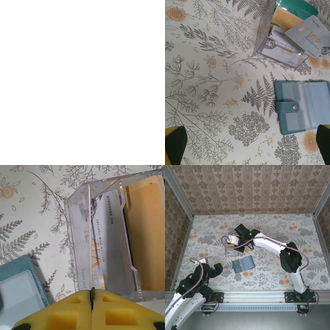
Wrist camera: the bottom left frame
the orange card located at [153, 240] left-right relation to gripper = right
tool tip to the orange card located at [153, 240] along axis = 0.07m
